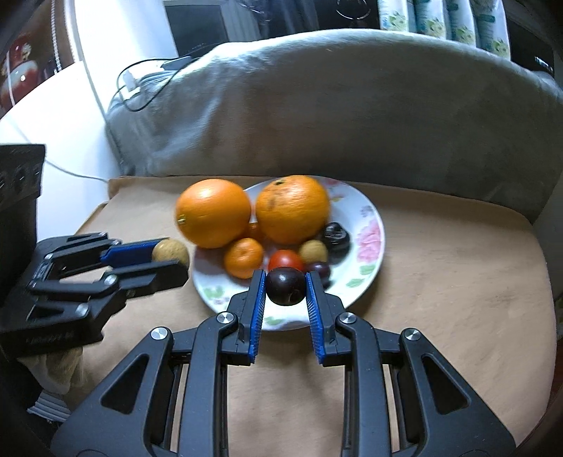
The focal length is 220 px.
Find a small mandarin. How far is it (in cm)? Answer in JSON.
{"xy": [244, 257], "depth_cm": 18.2}
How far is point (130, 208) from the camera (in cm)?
35.7
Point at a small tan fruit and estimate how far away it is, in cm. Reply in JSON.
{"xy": [313, 251], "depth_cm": 17.8}
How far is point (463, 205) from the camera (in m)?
0.184
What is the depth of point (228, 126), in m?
0.235
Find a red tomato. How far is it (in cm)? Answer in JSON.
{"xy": [286, 261], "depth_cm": 17.1}
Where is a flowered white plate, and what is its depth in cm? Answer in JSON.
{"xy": [369, 225], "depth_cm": 18.3}
